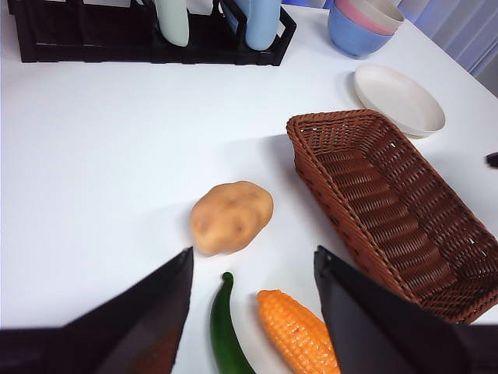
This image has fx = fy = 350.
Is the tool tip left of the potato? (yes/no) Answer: no
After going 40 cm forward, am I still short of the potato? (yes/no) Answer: no
